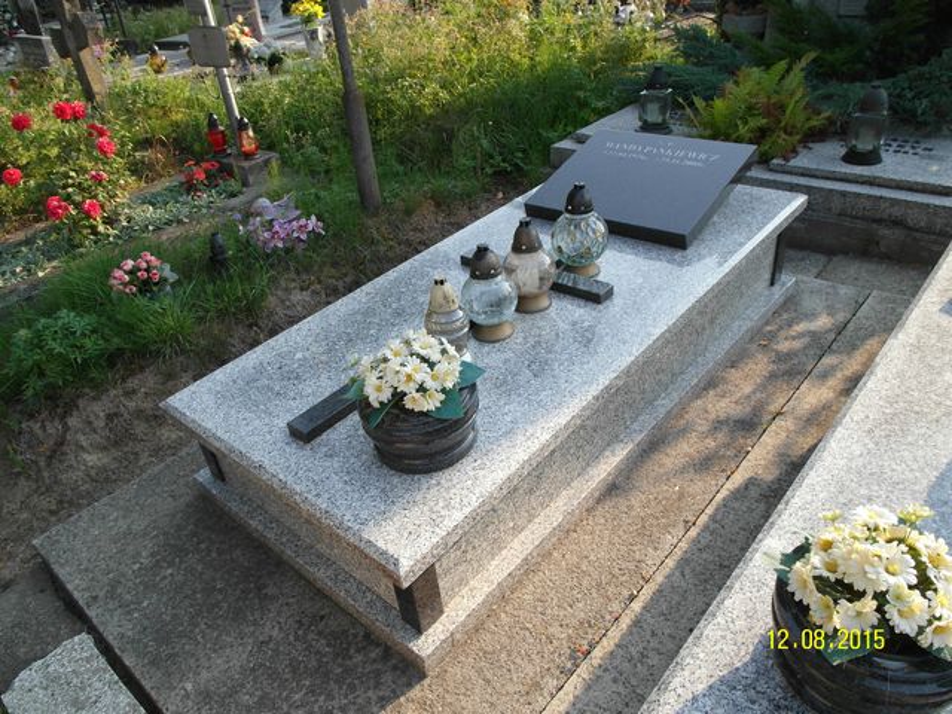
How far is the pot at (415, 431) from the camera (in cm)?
135.4
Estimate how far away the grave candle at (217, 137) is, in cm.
425.7
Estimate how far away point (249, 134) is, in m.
4.111
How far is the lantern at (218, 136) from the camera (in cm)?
425.7
